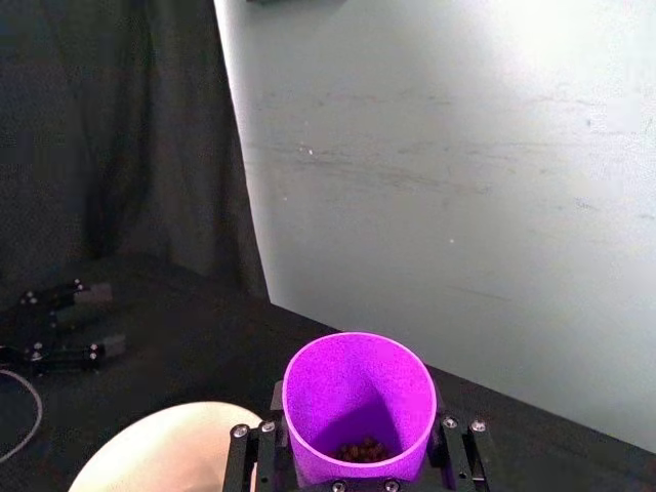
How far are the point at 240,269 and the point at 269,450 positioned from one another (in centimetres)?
85.0

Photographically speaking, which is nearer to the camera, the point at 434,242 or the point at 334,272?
the point at 434,242

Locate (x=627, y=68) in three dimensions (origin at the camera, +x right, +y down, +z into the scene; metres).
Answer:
(0.379, -0.225, 0.504)

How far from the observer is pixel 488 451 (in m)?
0.128

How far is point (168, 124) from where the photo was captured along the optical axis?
862 millimetres

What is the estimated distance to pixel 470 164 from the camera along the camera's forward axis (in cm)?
66.2

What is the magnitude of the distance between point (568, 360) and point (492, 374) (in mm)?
142

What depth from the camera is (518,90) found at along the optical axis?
587 mm

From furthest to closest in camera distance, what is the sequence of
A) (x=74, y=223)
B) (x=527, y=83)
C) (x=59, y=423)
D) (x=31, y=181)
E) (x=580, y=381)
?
(x=74, y=223) > (x=31, y=181) > (x=580, y=381) > (x=527, y=83) > (x=59, y=423)

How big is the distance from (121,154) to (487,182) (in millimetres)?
709

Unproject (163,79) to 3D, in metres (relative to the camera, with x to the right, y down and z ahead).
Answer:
(-0.339, -0.347, 0.830)

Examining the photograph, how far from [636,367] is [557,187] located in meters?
0.302

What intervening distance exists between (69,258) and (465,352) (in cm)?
81.3

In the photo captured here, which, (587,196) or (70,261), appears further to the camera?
(70,261)

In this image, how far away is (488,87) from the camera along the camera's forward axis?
0.611m

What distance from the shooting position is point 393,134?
2.404 ft

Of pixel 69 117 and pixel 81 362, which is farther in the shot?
pixel 69 117

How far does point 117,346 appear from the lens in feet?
1.238

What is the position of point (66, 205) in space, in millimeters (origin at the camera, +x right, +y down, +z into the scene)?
(-508, -80, 778)

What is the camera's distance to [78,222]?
80.4cm

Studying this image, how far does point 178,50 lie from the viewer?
827mm

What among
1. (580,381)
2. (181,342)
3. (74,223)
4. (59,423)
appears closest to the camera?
(59,423)

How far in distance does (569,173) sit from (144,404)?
63.4 cm
